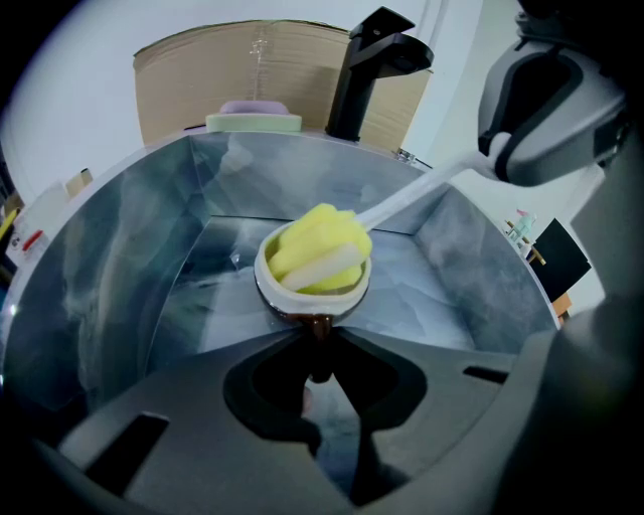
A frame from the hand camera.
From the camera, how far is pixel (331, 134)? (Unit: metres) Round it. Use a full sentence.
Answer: The depth of pixel (331, 134) is 0.18m.
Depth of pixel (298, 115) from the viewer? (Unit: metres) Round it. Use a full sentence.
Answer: The depth of pixel (298, 115) is 0.22m.
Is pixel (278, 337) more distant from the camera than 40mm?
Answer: yes
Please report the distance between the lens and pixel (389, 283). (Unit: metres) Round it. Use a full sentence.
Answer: The z-distance from the camera to pixel (389, 283) is 0.20m.
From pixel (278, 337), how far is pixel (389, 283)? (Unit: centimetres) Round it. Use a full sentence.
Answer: Between pixel (278, 337) and pixel (389, 283), the distance is 17cm.
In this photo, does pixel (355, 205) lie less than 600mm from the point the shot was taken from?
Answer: yes
